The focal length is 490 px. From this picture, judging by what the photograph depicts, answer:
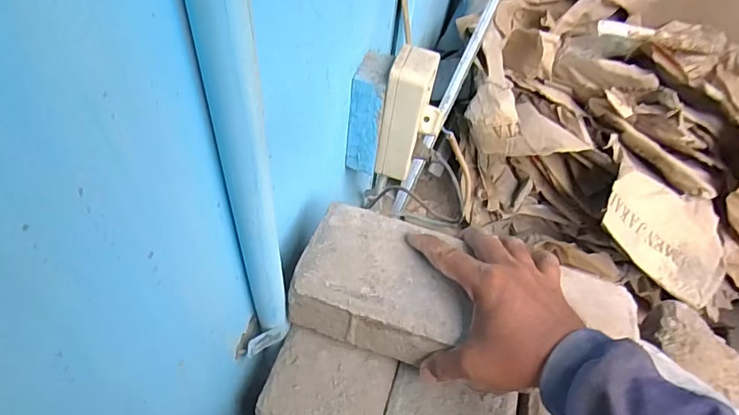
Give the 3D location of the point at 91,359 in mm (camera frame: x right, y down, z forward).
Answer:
(-122, 67, 217)

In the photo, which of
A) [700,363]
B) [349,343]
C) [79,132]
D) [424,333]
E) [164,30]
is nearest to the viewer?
[79,132]

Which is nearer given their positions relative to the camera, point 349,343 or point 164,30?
point 164,30

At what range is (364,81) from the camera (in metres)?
0.50

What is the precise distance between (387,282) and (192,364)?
0.15 meters

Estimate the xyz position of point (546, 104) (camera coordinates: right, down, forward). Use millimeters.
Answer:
(322, -187, 899)

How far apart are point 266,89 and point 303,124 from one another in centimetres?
9.8

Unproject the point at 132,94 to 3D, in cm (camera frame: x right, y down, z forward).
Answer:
(-9.0, -4.3, 18.9)

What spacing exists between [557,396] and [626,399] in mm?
45

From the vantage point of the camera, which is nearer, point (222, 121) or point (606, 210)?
point (222, 121)

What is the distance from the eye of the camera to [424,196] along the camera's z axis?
1.20m

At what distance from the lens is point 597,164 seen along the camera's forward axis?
0.90 m

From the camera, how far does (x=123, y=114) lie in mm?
187

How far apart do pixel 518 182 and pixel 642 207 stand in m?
0.26

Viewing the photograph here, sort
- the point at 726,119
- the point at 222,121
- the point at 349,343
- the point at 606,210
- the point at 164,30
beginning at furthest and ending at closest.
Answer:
the point at 726,119 → the point at 606,210 → the point at 349,343 → the point at 222,121 → the point at 164,30

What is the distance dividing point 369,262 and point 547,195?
0.71 meters

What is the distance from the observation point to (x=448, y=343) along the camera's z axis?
377mm

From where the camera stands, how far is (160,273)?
251mm

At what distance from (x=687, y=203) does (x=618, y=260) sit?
16.2 centimetres

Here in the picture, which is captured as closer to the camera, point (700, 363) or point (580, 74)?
point (700, 363)

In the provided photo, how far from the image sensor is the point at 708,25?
1165mm

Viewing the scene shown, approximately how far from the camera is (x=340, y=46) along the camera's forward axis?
430mm

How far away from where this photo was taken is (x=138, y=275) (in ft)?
0.76
